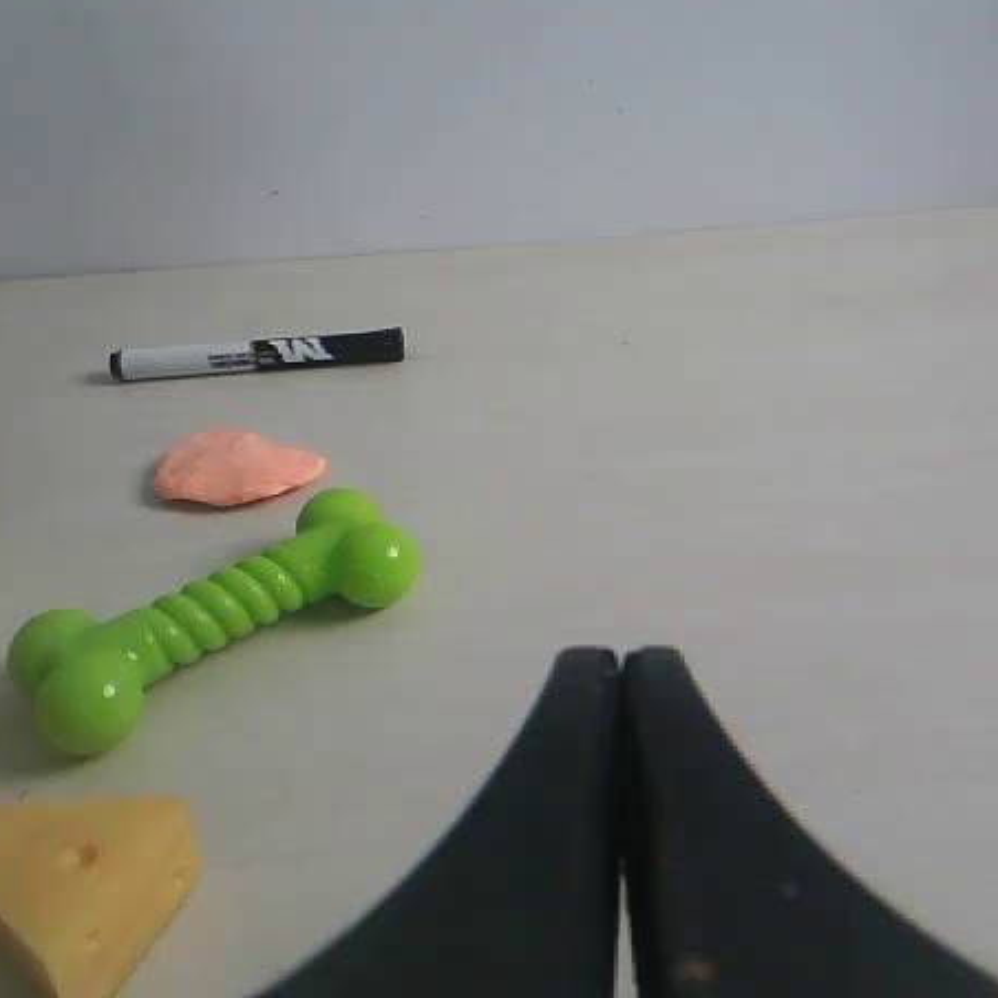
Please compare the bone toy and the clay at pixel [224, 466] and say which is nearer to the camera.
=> The bone toy
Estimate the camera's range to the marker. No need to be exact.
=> About 56 centimeters
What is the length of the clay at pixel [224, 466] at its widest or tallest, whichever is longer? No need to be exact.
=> About 7 centimeters
